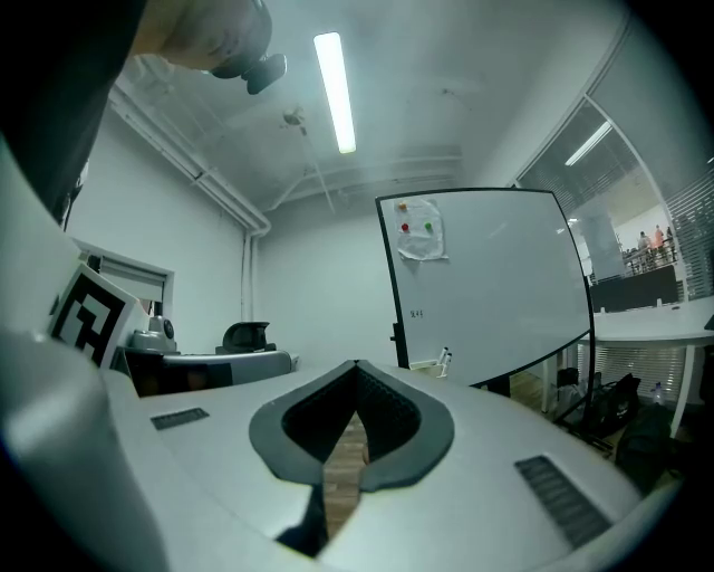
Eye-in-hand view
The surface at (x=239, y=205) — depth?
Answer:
~2.07 m
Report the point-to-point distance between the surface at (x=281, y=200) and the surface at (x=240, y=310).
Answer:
~1.88 m
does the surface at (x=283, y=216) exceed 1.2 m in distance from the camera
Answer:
yes
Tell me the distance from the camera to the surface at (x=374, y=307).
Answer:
~2.32 m
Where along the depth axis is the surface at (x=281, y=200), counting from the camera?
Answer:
~2.52 m
